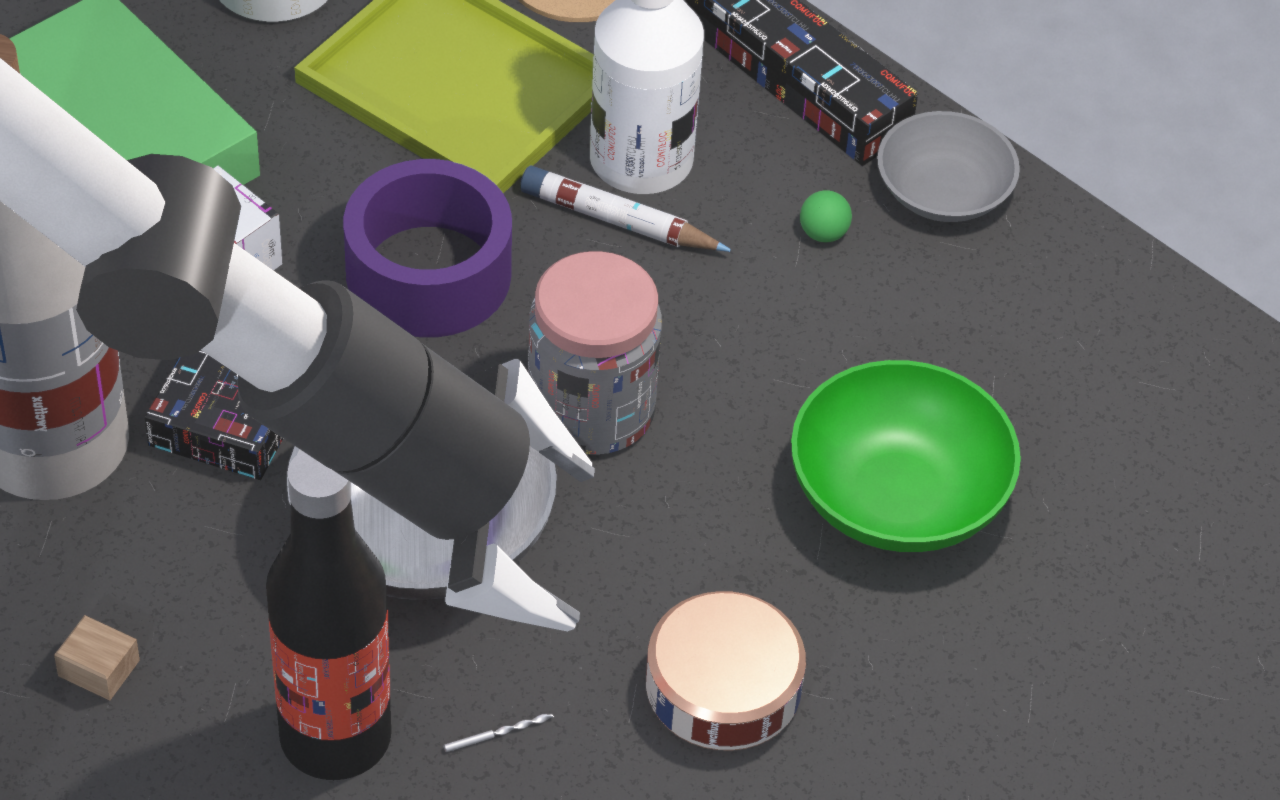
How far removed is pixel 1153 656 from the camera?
1.733 metres

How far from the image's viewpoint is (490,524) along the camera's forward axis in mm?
1764

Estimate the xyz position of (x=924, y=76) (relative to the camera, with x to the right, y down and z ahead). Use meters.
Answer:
(0.297, -0.337, 3.270)

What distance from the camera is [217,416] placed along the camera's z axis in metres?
1.775

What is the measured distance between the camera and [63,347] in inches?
65.85

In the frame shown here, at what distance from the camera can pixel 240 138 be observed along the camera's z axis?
1891 mm

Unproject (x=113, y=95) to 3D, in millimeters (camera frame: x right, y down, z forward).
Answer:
(-320, -185, 1909)

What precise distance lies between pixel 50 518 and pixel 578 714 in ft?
1.056

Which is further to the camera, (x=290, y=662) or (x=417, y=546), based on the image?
(x=417, y=546)

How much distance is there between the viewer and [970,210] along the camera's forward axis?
1927mm

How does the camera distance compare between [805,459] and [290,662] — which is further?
[805,459]

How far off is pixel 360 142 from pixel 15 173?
0.819m

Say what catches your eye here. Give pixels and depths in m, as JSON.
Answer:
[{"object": "bowl", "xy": [905, 455], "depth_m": 1.808}]

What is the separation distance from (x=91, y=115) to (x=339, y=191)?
15.6 centimetres

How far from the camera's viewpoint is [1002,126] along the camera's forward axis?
3.230 m

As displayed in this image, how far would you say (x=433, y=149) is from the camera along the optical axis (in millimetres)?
1929

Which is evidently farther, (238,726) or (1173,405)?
(1173,405)

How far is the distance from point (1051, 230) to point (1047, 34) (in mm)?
1429
